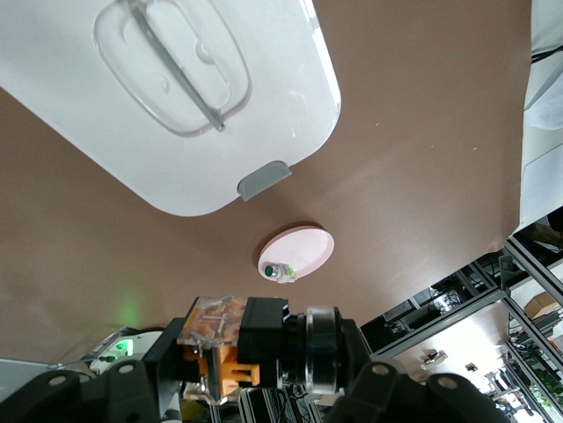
1. What is the distance between the camera and the spot at [357, 281]? Answer in a sentence.
I'd estimate 100.4 centimetres.
2. between the spot at [443, 89] and the spot at [264, 21] which is further from camera
Tell me briefly.
The spot at [443, 89].
3. how much deeper in the frame is the spot at [487, 174] than the spot at [219, 338]
Tell me briefly.
by 69.9 centimetres
